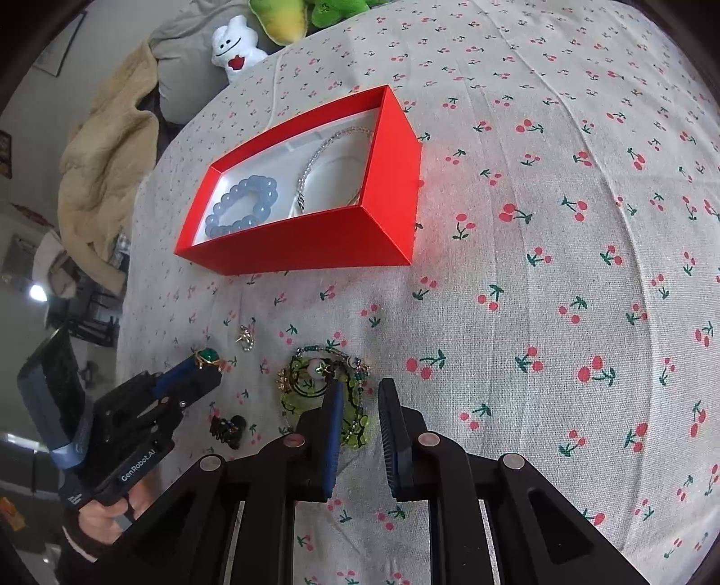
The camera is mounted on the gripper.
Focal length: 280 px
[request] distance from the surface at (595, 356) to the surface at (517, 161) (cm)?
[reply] 11.4 cm
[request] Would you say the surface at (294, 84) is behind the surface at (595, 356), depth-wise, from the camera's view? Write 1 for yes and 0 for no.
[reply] 1
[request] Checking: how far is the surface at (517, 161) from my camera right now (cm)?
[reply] 12.4 cm
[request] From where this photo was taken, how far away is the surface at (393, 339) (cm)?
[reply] 13.5 cm
